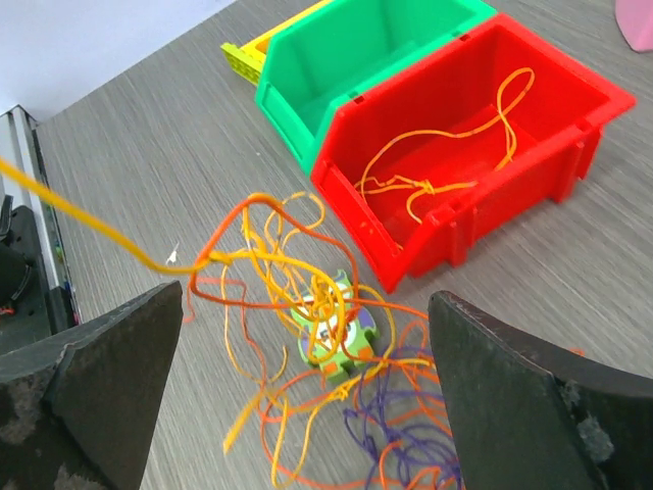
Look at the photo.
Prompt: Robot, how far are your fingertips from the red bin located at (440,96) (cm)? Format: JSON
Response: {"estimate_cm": 25.7}

